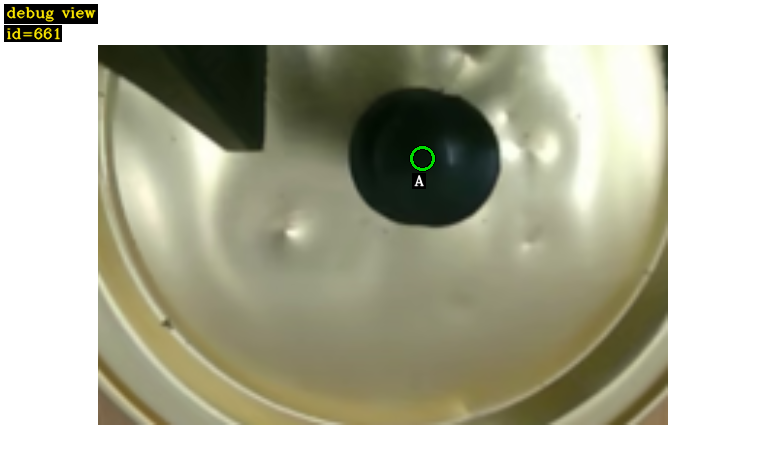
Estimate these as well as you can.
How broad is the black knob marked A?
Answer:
Approximately 30 millimeters
